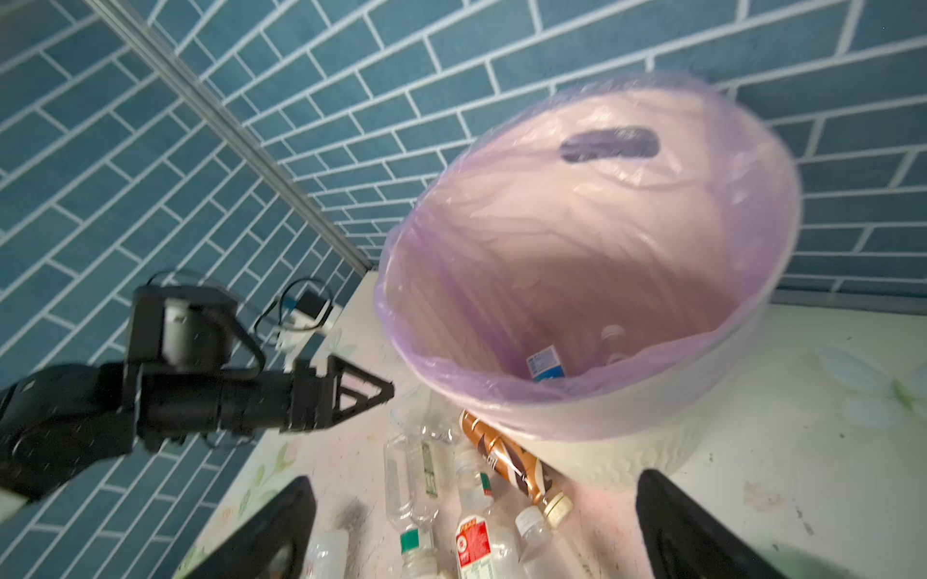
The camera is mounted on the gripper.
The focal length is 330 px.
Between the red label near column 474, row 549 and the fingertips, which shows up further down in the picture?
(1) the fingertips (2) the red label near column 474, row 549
2
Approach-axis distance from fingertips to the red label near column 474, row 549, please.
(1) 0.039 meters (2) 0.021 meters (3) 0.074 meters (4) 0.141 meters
4
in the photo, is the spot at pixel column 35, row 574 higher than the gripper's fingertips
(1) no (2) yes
1
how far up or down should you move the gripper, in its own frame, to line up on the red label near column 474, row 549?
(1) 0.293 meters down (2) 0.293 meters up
1
